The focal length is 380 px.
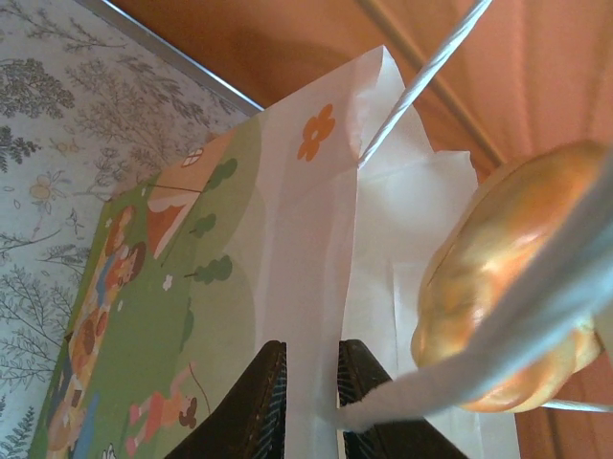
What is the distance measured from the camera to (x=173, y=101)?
1.299 ft

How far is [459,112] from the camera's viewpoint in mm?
527

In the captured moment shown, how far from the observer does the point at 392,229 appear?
243mm

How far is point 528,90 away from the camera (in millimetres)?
483

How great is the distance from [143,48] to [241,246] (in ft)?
1.036

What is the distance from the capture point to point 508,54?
437mm

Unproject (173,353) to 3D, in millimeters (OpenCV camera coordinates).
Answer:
(-63, 59, 177)

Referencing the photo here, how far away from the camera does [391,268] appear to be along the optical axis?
242 mm

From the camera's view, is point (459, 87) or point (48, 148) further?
point (459, 87)

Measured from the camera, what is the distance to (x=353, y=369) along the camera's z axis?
0.242 ft

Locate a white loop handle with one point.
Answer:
(431, 67)

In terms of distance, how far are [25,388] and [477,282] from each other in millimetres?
293

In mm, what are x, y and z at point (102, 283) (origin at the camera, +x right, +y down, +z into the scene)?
(-143, 39, 261)

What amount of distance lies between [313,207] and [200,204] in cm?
9.2

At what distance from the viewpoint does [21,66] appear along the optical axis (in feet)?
0.971

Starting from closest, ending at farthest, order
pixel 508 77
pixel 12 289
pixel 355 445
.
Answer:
pixel 355 445
pixel 12 289
pixel 508 77

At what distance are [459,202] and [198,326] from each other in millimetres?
165
